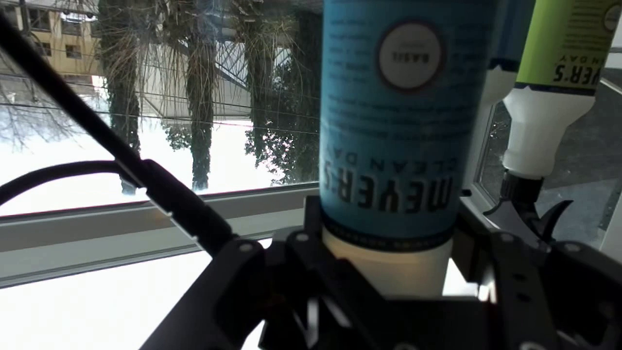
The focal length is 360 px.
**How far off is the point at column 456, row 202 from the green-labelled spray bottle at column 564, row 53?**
approx 22.1 cm

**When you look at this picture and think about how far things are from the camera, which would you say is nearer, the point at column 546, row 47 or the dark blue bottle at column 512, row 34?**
The dark blue bottle at column 512, row 34, it seems.

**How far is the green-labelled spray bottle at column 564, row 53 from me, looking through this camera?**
About 27.0 cm.

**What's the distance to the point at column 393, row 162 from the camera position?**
About 11.5 cm from the camera.

